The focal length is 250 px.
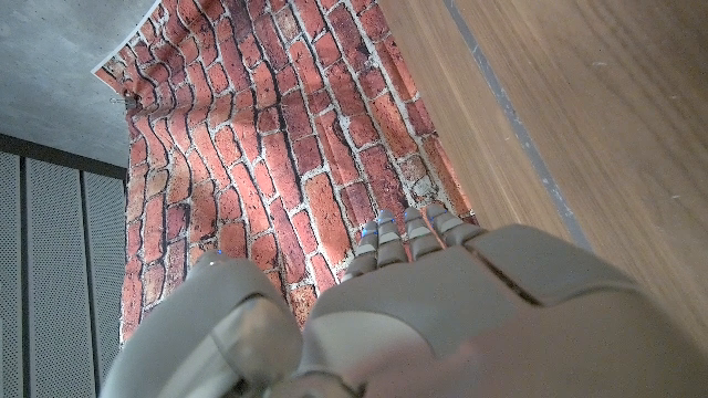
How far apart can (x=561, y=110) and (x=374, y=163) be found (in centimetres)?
37.0

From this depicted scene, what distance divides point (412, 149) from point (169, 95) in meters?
0.863

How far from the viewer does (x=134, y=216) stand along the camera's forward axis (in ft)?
2.309

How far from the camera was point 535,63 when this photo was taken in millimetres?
207

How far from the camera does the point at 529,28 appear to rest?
200 millimetres

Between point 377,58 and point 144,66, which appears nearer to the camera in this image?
point 377,58

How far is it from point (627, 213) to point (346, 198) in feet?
1.359

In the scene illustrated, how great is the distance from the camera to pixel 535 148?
246 millimetres

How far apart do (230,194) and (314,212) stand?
0.294m

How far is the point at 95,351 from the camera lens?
3.494 feet

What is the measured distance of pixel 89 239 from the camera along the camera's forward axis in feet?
3.830

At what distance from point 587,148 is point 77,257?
1.700m

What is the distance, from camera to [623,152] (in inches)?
6.38

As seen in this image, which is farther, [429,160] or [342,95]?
[342,95]

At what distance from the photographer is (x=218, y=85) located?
808 mm

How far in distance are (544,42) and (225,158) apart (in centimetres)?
68.6

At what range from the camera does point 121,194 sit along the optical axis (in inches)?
53.26

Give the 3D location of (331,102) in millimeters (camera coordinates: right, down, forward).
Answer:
(-45, -245, 633)

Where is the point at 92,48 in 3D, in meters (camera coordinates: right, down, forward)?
(-0.915, -0.518, 0.880)

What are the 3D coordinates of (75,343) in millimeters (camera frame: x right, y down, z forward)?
(-1134, 526, 1024)

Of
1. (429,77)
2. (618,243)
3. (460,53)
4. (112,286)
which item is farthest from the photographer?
(112,286)

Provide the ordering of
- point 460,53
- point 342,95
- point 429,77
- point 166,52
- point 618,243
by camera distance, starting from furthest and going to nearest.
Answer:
point 166,52 > point 342,95 > point 429,77 > point 460,53 > point 618,243
